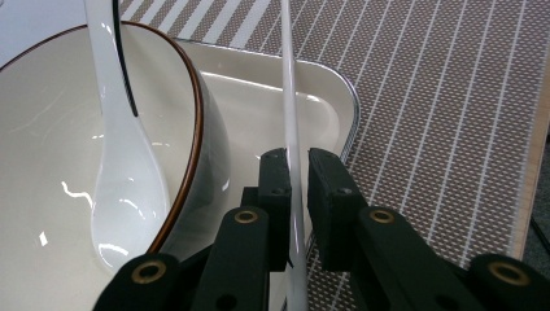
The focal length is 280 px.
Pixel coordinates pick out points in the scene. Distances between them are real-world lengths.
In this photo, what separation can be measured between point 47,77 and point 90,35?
0.031 m

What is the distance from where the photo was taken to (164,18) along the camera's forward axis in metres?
0.214

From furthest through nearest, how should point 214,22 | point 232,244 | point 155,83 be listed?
point 214,22 > point 155,83 > point 232,244

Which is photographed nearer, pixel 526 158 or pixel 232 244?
pixel 232 244

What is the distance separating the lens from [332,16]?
0.171m

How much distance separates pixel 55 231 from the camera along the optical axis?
129 mm

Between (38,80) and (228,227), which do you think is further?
(38,80)

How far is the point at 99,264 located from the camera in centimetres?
13.2

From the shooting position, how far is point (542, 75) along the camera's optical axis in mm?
128

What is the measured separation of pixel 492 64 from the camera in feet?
0.444

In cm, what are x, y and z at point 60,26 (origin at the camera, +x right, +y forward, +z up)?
(-19.0, 24.9, 11.4)

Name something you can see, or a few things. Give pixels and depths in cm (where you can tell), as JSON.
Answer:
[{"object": "striped mat", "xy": [440, 97], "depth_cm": 13.5}, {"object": "bowl", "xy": [188, 110]}, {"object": "square plate", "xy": [324, 110], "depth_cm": 14.3}]

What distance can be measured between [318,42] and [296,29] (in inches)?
0.74

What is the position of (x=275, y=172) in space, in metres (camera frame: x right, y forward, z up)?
(0.000, 0.086, -0.005)

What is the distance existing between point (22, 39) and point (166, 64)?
0.256 metres

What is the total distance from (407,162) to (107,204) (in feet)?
0.447

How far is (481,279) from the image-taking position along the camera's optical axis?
5.3cm

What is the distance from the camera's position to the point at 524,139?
119 millimetres
